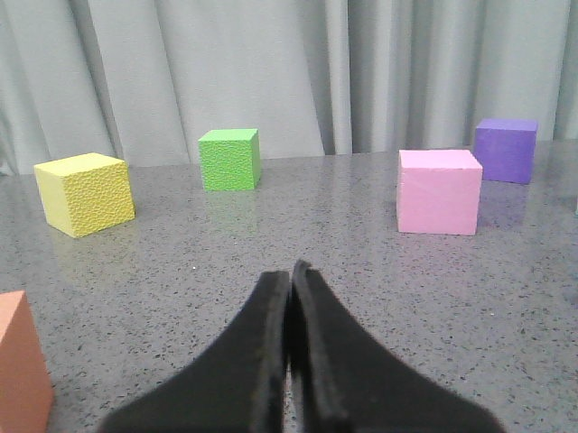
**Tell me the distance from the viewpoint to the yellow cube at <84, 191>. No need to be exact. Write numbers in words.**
forty centimetres

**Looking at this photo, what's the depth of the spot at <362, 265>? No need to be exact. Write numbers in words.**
thirty-three centimetres

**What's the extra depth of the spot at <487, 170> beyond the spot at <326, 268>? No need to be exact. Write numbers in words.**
eighteen centimetres

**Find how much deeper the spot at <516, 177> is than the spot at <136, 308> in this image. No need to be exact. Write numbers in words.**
twenty centimetres

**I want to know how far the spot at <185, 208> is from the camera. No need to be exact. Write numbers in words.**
forty-six centimetres

